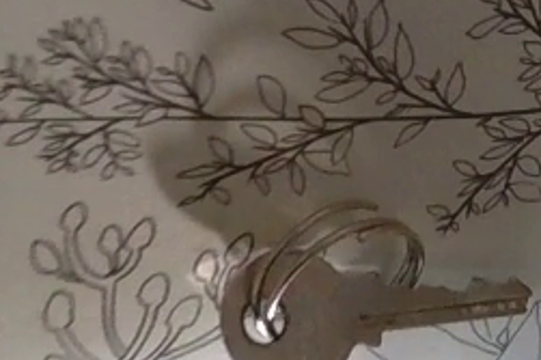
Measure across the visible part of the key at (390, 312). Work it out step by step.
Physical size: about 3.9 cm
Endpoints: (225, 338), (528, 292)
Size in the image = sqrt((528 - 225)^2 + (338 - 292)^2) = 306 px
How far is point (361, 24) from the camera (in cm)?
9.1
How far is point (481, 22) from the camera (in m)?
0.094
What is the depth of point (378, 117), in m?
0.096
